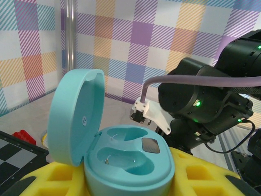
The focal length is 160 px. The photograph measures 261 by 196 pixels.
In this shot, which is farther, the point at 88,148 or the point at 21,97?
the point at 21,97

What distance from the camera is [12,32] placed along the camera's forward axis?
512 mm

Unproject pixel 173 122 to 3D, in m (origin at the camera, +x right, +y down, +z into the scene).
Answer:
(0.077, 0.042, 0.273)

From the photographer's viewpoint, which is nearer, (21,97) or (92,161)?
(92,161)

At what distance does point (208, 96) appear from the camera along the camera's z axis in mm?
174

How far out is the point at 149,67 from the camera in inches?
28.41

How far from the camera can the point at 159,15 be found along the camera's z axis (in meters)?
0.632

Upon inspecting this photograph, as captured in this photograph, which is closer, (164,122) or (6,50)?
(164,122)

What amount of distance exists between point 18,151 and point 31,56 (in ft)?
1.299

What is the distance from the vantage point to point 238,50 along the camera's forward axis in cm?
21.1

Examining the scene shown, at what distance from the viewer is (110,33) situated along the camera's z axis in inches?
28.21

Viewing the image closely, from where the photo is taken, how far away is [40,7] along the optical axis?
588 millimetres

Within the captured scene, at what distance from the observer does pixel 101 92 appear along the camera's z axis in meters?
0.095

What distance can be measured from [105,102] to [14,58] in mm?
365

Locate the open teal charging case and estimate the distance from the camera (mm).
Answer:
(128, 157), 72 mm

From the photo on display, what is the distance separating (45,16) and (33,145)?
505 mm

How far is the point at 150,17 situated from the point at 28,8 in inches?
17.51

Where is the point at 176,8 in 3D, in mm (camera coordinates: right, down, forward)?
(184, -343, 607)
